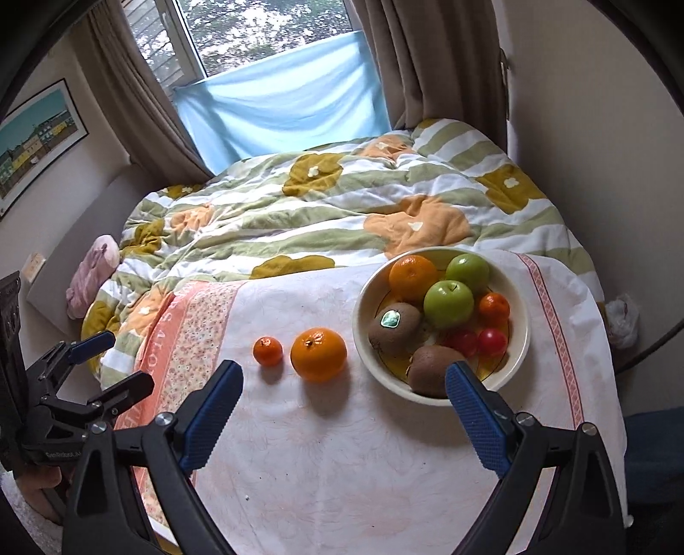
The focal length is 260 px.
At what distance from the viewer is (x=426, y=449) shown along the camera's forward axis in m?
0.212

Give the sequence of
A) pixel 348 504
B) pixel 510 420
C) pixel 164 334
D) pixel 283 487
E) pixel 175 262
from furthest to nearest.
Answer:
pixel 175 262
pixel 164 334
pixel 283 487
pixel 348 504
pixel 510 420

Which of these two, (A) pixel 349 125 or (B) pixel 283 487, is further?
(A) pixel 349 125

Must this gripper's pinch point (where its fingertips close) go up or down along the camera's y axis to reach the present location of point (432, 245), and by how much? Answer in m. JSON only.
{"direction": "up", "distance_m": 0.151}

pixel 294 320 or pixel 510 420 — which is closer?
pixel 510 420

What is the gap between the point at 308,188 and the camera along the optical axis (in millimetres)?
880

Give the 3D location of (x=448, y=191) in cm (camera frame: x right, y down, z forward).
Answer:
(30.3, -28.7, 67.1)

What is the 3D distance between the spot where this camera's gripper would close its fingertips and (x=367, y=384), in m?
0.158

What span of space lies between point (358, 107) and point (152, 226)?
3.928 ft

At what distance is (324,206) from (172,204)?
0.913 meters

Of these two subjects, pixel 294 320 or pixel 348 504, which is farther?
pixel 294 320

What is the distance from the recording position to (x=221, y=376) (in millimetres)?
94

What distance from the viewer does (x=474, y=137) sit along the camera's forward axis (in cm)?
76.8

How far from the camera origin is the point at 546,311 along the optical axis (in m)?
0.256

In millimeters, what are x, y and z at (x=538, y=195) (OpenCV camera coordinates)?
(559, -276, 559)

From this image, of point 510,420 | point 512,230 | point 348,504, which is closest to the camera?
point 510,420

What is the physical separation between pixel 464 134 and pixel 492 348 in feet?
3.001

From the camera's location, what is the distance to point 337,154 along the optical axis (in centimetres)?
87.8

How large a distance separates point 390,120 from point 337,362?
4.097 ft

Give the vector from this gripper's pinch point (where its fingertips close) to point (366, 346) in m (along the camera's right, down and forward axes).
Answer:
(0.023, 0.020, 0.140)

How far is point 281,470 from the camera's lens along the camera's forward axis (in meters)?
0.229

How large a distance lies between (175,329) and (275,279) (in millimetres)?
208

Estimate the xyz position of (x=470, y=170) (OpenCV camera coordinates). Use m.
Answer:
(0.452, -0.432, 0.777)

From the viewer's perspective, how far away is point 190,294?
1.483 ft

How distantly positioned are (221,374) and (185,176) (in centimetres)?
167.1

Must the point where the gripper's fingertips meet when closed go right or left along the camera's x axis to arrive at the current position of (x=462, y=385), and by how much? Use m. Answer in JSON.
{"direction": "right", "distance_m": 0.047}

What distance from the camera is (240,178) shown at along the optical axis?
1114mm
